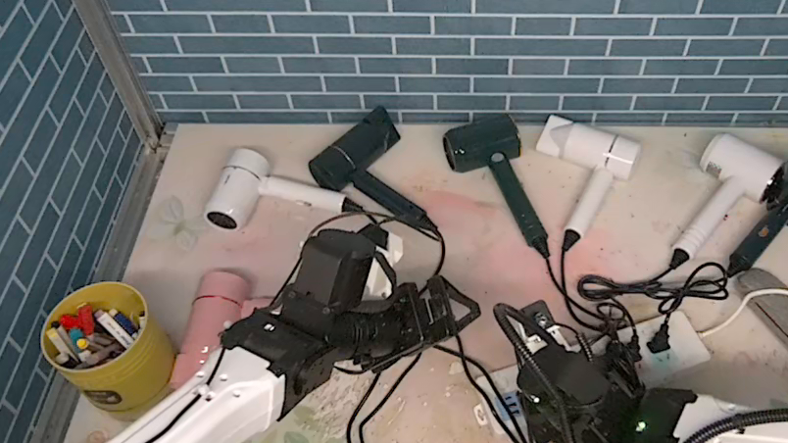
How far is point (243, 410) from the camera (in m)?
0.54
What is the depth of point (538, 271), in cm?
104.9
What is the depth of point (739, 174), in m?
1.12
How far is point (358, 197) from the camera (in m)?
1.13
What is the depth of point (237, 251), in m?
1.07
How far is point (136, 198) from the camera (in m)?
1.20
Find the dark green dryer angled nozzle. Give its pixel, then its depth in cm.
(346, 163), 111.4 cm
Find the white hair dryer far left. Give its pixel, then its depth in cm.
(240, 181), 109.3 cm
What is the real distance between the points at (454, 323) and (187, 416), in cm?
28.8
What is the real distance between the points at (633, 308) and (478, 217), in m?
0.27
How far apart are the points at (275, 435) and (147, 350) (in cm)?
18.9
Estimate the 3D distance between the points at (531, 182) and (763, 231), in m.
0.35
